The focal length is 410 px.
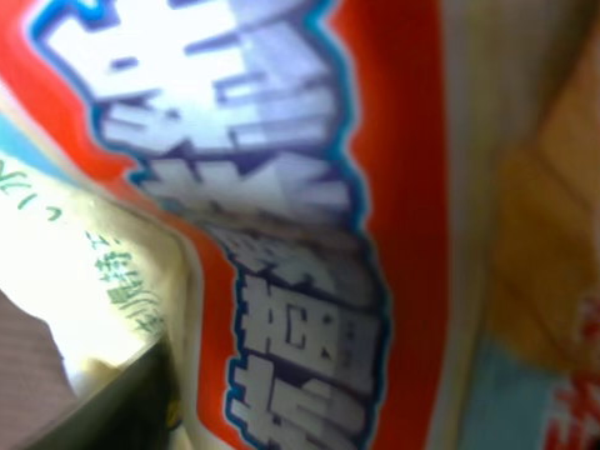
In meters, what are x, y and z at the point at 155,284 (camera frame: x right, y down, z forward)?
(-0.032, 0.013, 0.090)

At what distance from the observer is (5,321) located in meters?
0.108

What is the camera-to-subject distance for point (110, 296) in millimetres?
94

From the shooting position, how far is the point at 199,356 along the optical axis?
0.076 m

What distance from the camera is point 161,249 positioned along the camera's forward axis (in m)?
0.088

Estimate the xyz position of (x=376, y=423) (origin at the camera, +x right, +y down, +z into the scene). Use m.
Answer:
(0.012, 0.030, 0.061)

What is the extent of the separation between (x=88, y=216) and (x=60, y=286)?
21 mm

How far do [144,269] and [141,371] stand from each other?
0.089 feet

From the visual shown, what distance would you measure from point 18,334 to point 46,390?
0.062 feet

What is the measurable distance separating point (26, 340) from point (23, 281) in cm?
2.2

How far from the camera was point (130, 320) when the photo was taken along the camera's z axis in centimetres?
9.5

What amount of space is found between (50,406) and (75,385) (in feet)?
0.051

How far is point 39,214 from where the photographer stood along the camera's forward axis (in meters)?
0.092

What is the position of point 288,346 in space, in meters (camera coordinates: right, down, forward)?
(-0.002, 0.020, 0.068)

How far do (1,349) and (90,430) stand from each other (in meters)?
0.078

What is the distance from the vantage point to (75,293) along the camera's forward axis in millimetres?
96

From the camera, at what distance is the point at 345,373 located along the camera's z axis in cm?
6.4

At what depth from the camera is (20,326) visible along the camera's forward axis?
108mm
